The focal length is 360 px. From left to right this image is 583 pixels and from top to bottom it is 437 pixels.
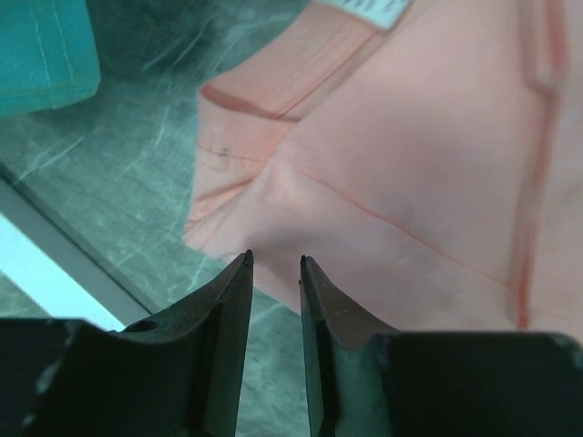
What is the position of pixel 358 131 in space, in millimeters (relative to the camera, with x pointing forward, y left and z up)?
(149, -28, 37)

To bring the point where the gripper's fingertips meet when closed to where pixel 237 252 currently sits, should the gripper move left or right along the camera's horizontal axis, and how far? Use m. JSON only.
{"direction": "left", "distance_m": 0.020}

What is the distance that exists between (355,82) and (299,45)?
0.028 metres

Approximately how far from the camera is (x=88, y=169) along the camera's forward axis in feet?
0.611

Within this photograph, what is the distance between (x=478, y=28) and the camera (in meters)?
0.130

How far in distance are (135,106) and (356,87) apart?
0.342ft

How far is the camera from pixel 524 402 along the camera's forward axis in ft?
0.098

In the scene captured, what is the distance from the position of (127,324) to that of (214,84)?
0.433 ft

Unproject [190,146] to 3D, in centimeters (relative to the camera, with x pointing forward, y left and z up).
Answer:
(16.9, 4.7, 3.6)

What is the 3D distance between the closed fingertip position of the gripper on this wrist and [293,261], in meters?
0.025

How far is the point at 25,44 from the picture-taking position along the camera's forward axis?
0.317 ft

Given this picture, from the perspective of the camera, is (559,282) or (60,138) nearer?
(559,282)

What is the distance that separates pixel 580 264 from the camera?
146mm

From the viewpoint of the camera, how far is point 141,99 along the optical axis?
0.168 m

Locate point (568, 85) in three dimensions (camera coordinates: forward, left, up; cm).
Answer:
(12.9, -10.2, 5.0)

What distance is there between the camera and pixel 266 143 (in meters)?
0.157

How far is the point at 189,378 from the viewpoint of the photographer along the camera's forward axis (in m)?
0.061

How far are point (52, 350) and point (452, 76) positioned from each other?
150 millimetres

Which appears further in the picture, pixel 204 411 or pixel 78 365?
pixel 204 411

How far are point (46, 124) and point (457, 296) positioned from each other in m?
0.221

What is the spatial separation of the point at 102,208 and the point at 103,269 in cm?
3.7

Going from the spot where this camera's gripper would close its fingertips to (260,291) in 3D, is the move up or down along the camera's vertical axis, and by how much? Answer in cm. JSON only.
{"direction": "down", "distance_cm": 1.9}

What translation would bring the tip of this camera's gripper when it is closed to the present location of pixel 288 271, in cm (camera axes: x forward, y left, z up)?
(2.6, -0.5, -0.7)

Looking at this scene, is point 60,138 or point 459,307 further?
point 60,138

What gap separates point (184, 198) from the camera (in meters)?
0.179

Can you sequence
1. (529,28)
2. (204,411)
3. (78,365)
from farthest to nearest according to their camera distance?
(529,28), (204,411), (78,365)

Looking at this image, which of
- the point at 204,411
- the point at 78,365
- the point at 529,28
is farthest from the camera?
the point at 529,28
